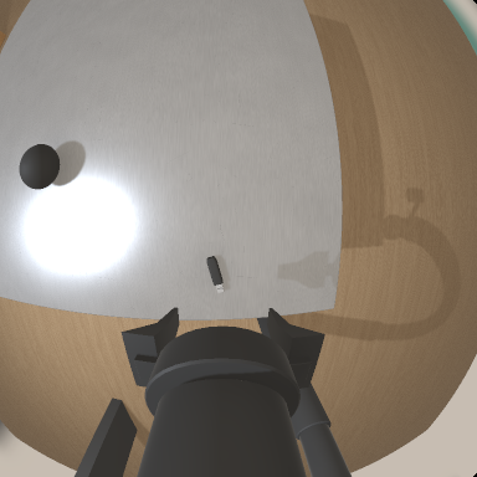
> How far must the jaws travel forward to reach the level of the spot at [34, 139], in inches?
4.4 inches.
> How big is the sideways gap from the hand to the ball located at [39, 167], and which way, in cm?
Left 24.2 centimeters.
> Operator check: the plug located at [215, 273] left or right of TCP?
Left.
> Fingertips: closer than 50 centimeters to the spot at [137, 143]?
Yes.
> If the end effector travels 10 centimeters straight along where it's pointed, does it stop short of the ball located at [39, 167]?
No.
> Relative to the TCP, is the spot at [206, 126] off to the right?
No.
